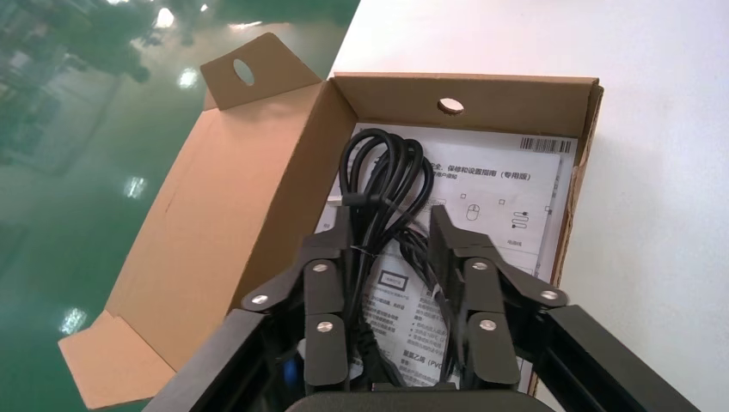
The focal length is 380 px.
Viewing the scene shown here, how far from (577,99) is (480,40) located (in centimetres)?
13.0

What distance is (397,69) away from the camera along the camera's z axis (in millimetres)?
340

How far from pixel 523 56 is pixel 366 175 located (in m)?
0.153

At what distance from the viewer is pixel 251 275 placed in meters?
0.262

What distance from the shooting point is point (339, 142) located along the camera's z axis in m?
0.313

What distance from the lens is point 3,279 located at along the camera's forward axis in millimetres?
500

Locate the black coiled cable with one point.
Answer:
[383,167]

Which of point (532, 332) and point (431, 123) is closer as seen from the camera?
point (532, 332)

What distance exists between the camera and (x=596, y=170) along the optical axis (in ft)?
0.769

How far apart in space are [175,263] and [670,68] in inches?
14.92

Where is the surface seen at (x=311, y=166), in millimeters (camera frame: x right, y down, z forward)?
(-42, -34, 294)

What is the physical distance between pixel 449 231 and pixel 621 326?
13.2 cm

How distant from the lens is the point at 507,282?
112mm

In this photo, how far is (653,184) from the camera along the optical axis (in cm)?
21.9

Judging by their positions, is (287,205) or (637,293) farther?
(287,205)

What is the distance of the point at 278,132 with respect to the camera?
0.295 m

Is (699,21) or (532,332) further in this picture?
(699,21)

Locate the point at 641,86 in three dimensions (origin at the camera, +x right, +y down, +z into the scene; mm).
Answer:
(183, -82, 245)

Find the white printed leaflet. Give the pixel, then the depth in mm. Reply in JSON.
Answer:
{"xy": [507, 199], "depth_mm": 249}
